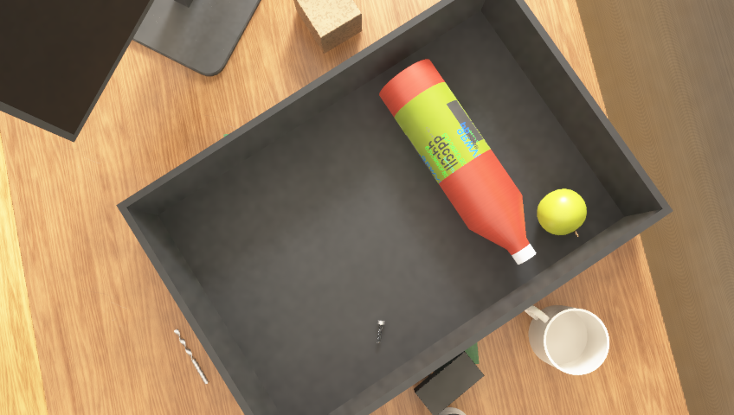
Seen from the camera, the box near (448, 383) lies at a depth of 848 millimeters.
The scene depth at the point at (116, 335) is 886 millimeters.
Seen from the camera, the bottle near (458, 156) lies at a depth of 820 millimeters.
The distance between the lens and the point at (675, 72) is 914 millimeters.
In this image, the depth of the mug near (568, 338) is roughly 880 millimeters.
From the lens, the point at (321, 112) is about 916 millimeters away.
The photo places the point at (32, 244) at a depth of 900 millimeters.
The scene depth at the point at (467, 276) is 891 millimeters.
